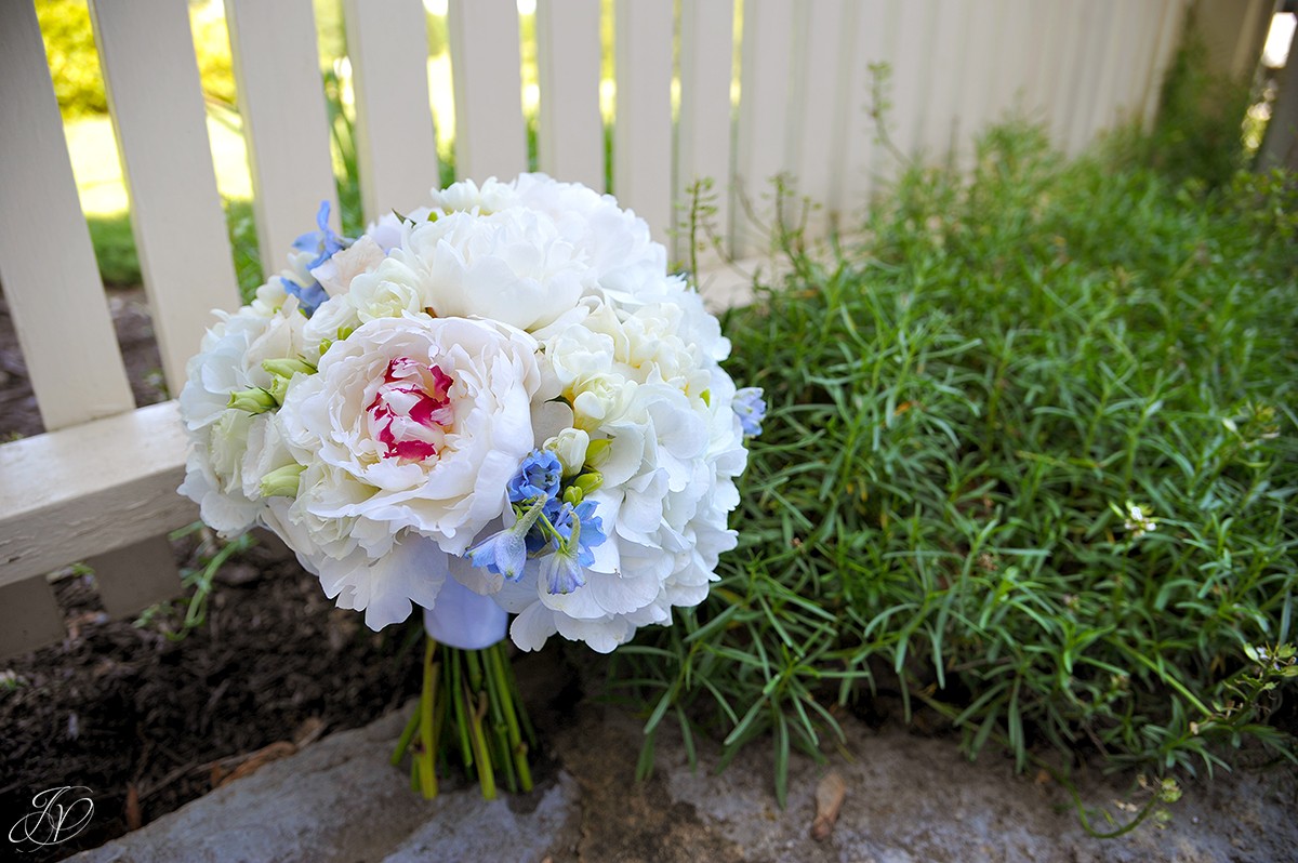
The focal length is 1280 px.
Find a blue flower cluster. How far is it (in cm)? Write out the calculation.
Pixel: (543, 528)
Edges: (550, 591), (553, 453)
Size in pixels = sqrt((553 - 550)^2 + (591 - 453)^2) = 138 px
Real size: about 5.7 cm
Distance = focal length * real size / size in pixels = 1280 * 5.7 / 138 = 52.9 cm
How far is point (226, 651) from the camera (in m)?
0.836
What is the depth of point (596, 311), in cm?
57.6
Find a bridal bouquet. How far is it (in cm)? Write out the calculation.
Pixel: (476, 434)
Edges: (207, 340), (731, 532)
Size in pixels = sqrt((731 - 207)^2 + (532 - 340)^2) = 558 px
Real size: about 24.4 cm
Distance = focal length * real size / size in pixels = 1280 * 24.4 / 558 = 56.0 cm
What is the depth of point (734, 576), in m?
0.731
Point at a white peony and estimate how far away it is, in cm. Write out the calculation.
Pixel: (409, 437)
Edges: (307, 557), (502, 329)
Size in pixels = sqrt((502 - 307)^2 + (557 - 329)^2) = 300 px
Real size: about 12.5 cm
Distance = focal length * real size / size in pixels = 1280 * 12.5 / 300 = 53.3 cm
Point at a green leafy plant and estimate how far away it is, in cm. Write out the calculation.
Pixel: (196, 583)
Edges: (162, 634), (240, 533)
Size in pixels = sqrt((240 - 162)^2 + (634 - 533)^2) = 128 px
Real size: about 8.5 cm
Distance = focal length * real size / size in pixels = 1280 * 8.5 / 128 = 85.0 cm
